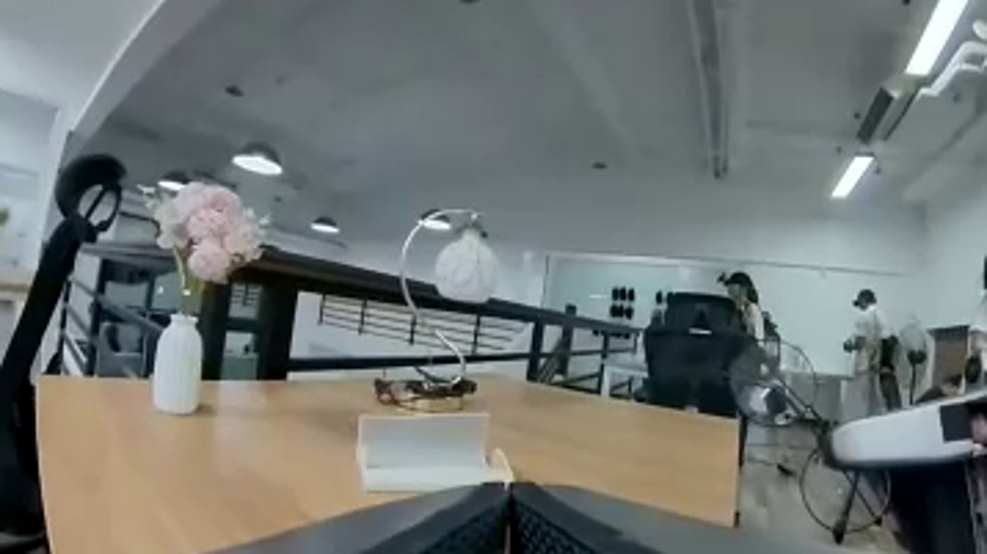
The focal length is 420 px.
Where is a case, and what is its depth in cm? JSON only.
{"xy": [423, 450], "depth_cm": 48.5}
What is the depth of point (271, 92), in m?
4.157
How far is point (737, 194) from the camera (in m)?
5.196
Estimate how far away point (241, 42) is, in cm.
332.2
